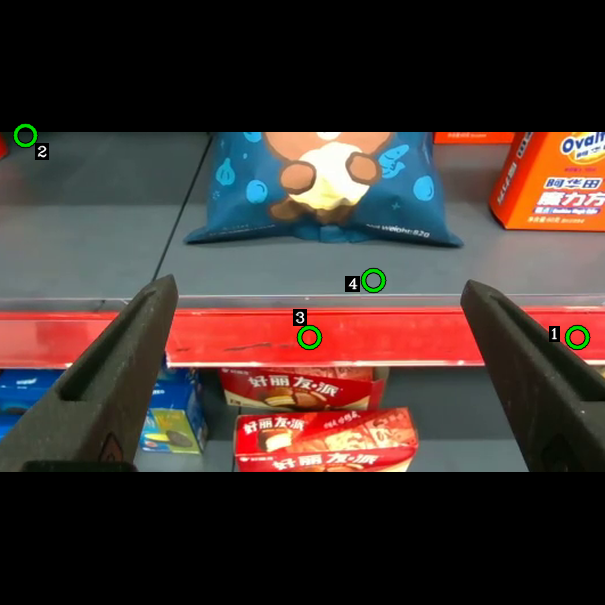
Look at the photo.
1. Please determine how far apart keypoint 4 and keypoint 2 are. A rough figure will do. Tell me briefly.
As the crow flies, keypoint 4 to keypoint 2 is 47 centimetres.
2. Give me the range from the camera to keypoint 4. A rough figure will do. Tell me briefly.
From the viewpoint of this photo, keypoint 4 is 25 centimetres away.
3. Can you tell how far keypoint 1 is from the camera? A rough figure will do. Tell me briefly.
The range from the camera to keypoint 1 is 25 centimetres.
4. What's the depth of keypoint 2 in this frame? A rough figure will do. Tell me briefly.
The camera is separated from keypoint 2 by 45 centimetres.
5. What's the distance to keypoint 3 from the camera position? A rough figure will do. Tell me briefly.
Keypoint 3 appears at a camera distance of 25 centimetres.
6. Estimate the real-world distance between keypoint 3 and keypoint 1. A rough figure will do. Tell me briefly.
Between keypoint 3 and keypoint 1, the distance is 18 centimetres.
